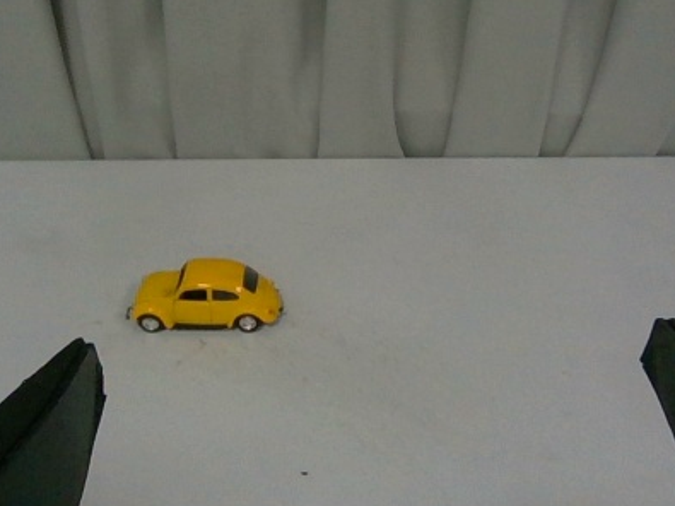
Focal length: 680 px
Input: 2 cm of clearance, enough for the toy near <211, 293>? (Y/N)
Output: N
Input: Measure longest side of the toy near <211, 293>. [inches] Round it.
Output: 4 in
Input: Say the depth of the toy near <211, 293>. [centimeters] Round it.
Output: 46 cm
